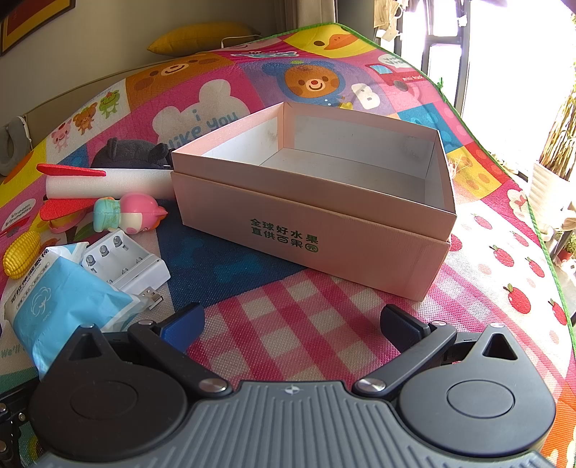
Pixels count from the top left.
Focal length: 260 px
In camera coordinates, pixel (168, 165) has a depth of 249 mm.
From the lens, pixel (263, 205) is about 166 mm away.
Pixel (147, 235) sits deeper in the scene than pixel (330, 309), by 55 mm.
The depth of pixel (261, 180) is 158 mm.
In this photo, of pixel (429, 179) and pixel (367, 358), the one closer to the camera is pixel (367, 358).
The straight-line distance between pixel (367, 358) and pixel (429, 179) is 183 mm.
